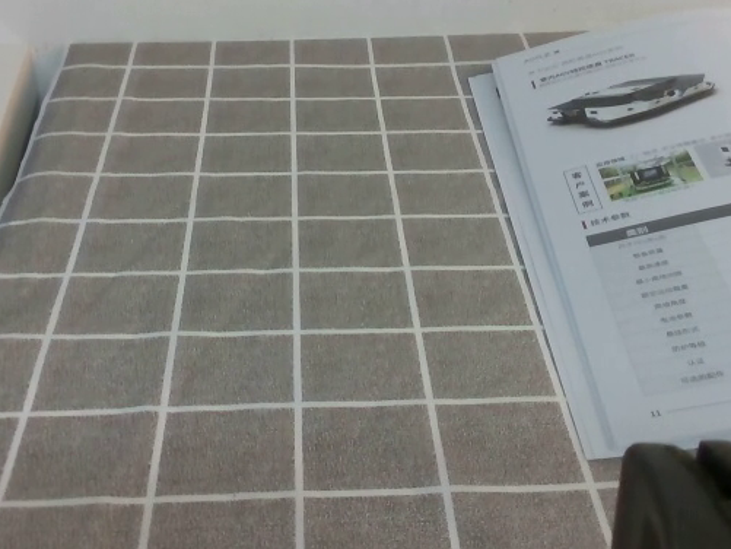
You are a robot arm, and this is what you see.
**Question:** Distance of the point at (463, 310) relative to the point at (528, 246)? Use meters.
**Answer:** 0.057 meters

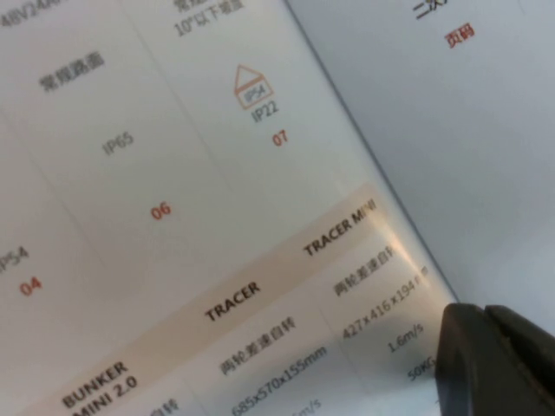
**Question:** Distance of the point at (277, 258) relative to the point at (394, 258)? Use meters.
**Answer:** 0.026 meters

